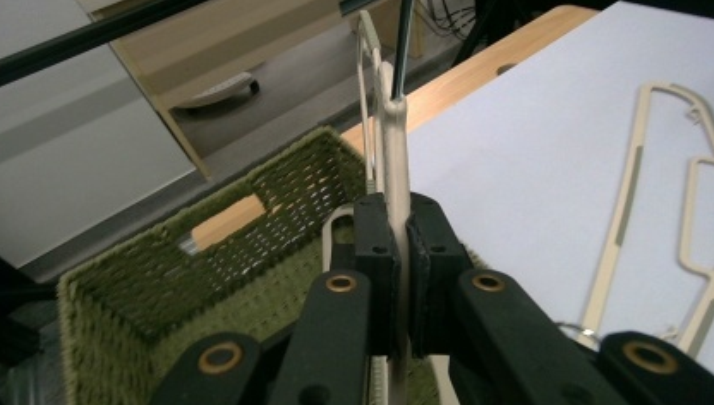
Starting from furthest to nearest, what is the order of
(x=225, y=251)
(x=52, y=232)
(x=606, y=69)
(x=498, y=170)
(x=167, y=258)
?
(x=52, y=232) > (x=606, y=69) > (x=498, y=170) > (x=225, y=251) > (x=167, y=258)

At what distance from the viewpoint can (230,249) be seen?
0.363 meters

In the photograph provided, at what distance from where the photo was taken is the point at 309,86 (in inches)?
69.88

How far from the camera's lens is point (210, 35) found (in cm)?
124.2

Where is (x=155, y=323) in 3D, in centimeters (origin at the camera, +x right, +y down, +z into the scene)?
(-19.7, 11.8, 35.9)

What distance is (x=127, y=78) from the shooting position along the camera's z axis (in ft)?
3.729

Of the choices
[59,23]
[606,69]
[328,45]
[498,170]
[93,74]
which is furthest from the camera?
[328,45]

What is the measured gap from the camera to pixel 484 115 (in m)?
0.504

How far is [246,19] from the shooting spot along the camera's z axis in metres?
1.276

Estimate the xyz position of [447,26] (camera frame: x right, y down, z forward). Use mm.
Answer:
(446, -871, 1830)

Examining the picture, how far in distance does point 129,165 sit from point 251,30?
638 mm

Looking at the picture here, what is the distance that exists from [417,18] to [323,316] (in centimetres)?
179.5

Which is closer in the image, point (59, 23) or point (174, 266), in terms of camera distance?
point (174, 266)

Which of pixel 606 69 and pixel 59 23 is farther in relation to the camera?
pixel 59 23

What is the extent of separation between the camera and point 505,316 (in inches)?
2.43

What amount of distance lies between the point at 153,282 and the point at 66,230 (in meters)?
1.253

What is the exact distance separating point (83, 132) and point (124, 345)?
111.3 cm

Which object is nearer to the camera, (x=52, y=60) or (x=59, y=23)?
(x=52, y=60)

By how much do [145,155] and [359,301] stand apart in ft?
4.731

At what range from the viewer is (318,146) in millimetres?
358

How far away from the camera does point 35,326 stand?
45.28 inches

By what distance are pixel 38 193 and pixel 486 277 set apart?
59.08 inches

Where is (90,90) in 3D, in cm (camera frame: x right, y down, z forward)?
(-80.0, -33.7, 109.6)
